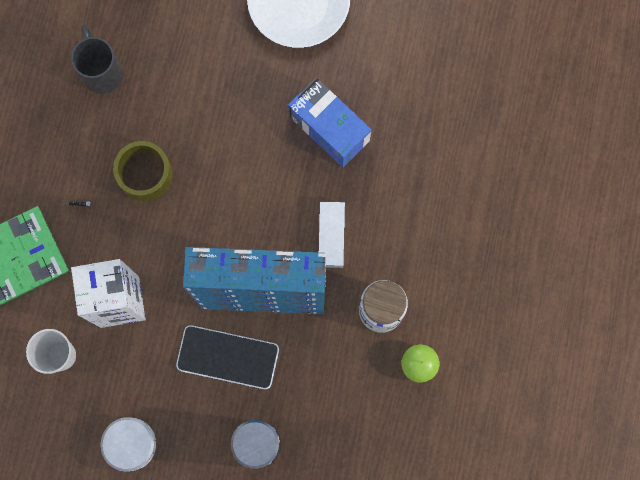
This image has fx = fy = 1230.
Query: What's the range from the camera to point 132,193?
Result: 2.00 metres.
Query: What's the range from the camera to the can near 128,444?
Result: 1.95 metres.
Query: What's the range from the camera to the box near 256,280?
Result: 1.74 metres.
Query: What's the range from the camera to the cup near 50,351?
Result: 2.00 metres.
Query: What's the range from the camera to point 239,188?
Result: 2.05 metres.
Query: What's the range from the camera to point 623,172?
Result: 2.05 metres.
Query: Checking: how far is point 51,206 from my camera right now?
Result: 2.05 metres.
